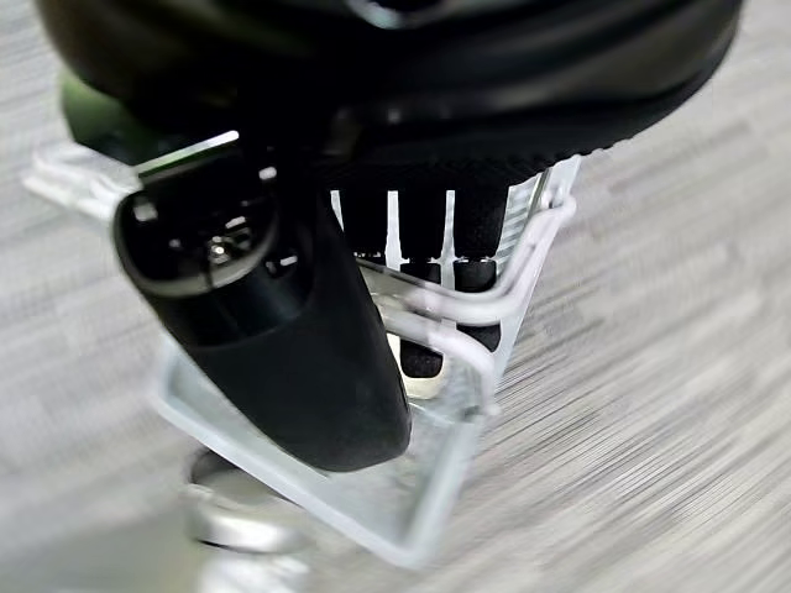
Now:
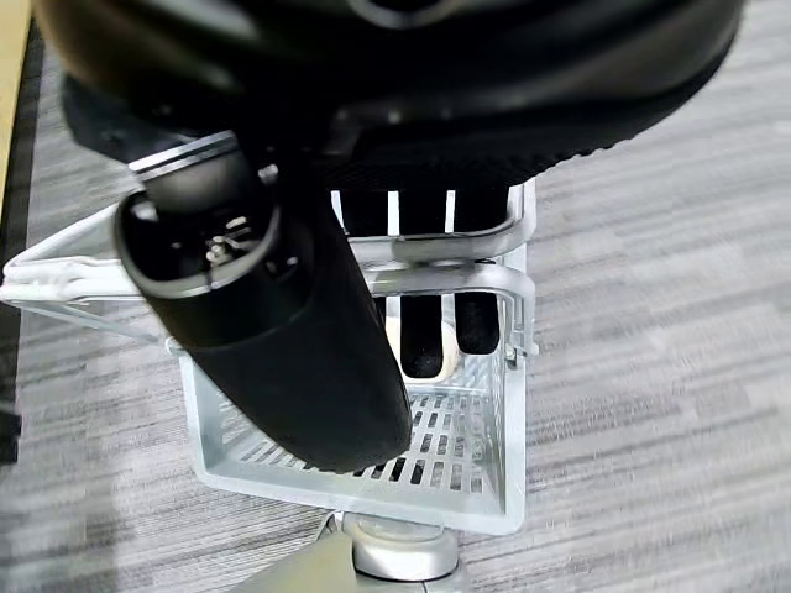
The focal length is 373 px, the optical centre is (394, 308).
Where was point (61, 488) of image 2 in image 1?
out of view
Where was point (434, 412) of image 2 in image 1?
hidden
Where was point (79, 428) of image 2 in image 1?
out of view
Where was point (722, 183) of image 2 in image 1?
hidden
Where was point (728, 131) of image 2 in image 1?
hidden
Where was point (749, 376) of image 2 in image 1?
[579, 296]
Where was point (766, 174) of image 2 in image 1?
hidden
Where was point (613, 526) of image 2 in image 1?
[500, 441]
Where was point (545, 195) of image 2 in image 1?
hidden
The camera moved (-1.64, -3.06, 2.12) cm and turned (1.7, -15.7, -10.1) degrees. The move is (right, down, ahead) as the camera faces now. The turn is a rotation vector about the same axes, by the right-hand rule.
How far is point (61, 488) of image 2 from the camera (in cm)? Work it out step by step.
Same point in image 1: out of view, so can't triangulate
Depth by eye: about 63.9 cm
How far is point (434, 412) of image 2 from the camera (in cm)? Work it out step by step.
Same point in image 1: hidden, so can't triangulate
Depth by eye: about 42.4 cm
